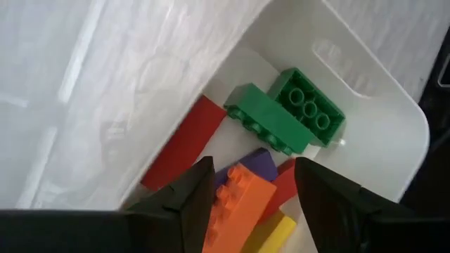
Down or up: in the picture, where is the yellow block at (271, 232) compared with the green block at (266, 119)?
down
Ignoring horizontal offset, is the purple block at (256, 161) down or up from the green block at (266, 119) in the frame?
down
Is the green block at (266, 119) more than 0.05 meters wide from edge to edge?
no
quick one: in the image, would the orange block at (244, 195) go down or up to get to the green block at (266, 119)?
up
